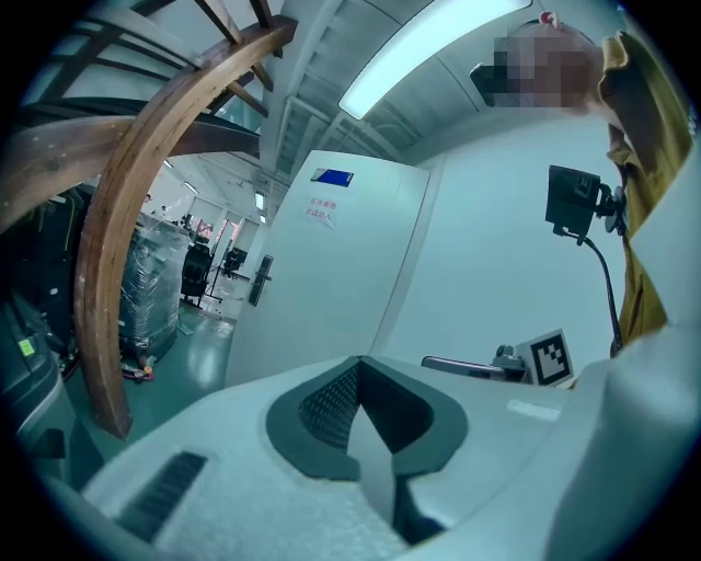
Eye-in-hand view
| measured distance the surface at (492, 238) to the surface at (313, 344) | 100 centimeters. |
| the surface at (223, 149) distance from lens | 93 centimeters. |
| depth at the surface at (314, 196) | 100 centimeters. |
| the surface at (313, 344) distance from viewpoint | 89 centimeters. |
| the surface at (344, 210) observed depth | 96 centimeters. |
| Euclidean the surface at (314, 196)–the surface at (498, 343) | 119 centimeters. |
